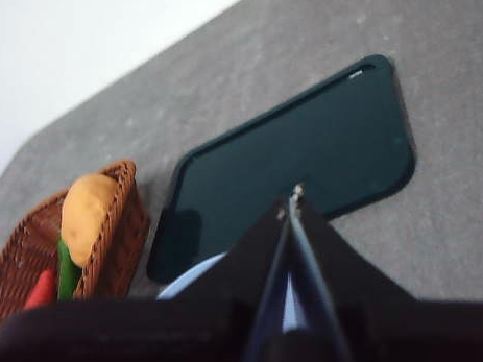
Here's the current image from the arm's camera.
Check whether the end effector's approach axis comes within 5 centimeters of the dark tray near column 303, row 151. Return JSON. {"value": false}
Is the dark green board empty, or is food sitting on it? Empty
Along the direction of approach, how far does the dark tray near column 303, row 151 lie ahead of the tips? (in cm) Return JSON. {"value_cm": 27.2}
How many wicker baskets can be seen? There is one wicker basket.
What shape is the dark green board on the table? It is a rectangle with rounded corners.
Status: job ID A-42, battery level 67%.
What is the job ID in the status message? A-42
